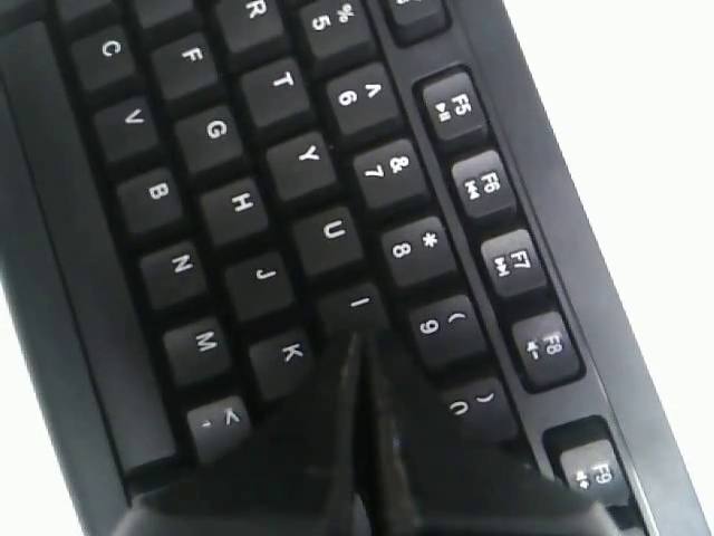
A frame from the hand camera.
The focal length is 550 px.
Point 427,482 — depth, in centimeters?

6.0 centimetres

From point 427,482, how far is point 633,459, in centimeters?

8.4 centimetres

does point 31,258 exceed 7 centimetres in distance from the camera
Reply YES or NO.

YES

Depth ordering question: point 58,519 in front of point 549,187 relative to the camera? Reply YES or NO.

NO

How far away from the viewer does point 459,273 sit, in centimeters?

12.7 centimetres

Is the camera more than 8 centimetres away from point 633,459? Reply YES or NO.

YES

